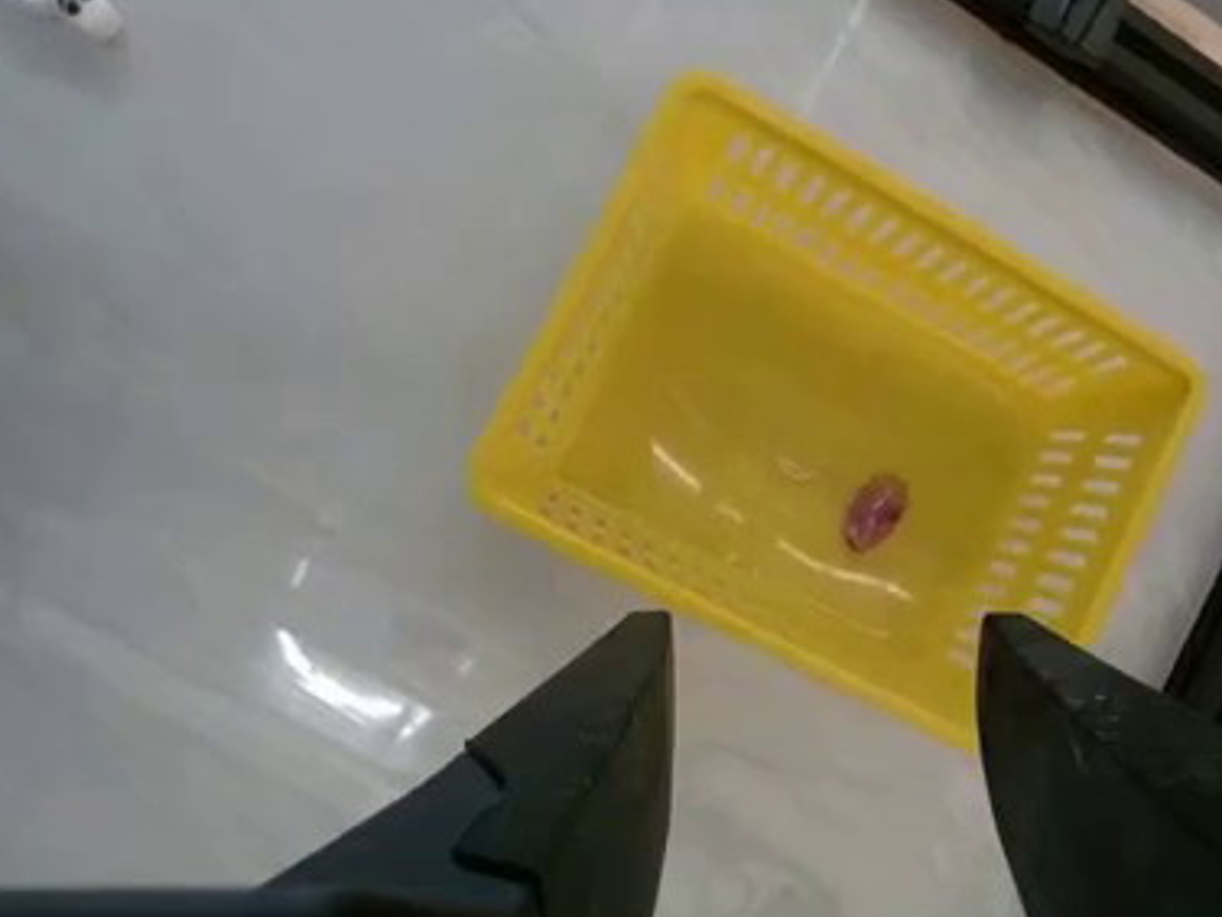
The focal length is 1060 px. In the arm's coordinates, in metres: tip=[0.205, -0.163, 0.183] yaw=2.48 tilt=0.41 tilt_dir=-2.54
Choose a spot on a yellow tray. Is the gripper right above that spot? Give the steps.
Yellow tray: at (823, 486)
Spot straight below the gripper: (718, 594)
Gap right in the picture ≈ 0.036 m
Gap up in the picture ≈ 0.028 m
Picture right, in the arm's axes = (cos(yaw), sin(yaw)) = (cos(2.48), sin(2.48)) = (-0.789, 0.614)
Picture up, in the arm's axes = (-sin(yaw), cos(yaw)) = (-0.614, -0.789)
Move = gap right × picture right + gap up × picture up = 0.036 × (-0.789, 0.614) + 0.028 × (-0.614, -0.789) = (-0.046, 0.000) m
Target = tip + move = (0.205, -0.163) + (-0.046, 0.000) = (0.159, -0.163) m
Distance to move = √((-0.046)² + 0.000²) = 0.046 m
Lined up (within 0.02 m)? 0.046 ≥ 0.02, so no
